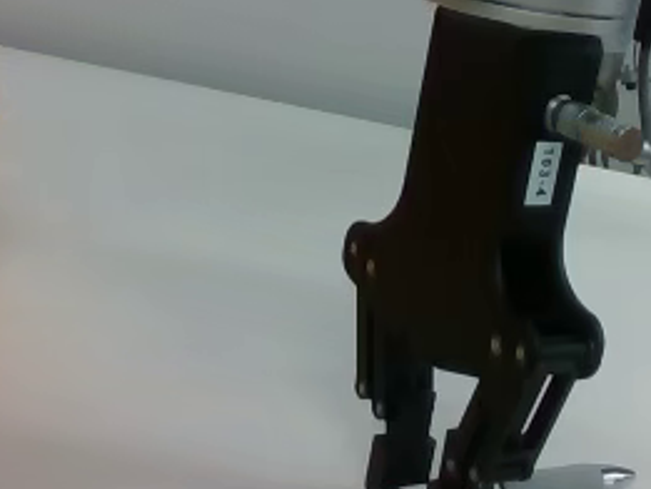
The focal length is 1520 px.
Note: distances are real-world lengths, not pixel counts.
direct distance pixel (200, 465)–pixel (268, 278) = 155 mm
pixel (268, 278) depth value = 610 mm
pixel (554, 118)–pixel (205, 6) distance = 537 mm
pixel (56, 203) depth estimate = 646 mm
